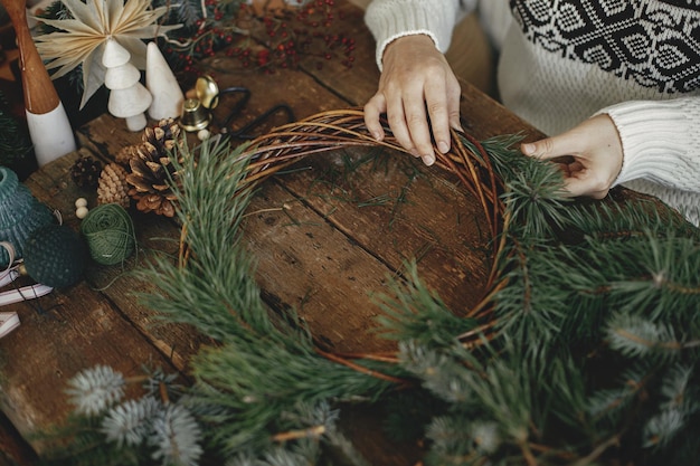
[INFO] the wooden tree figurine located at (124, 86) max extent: 4 in
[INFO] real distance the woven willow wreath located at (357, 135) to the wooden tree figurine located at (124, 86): 11 in
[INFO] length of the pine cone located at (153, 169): 4 in
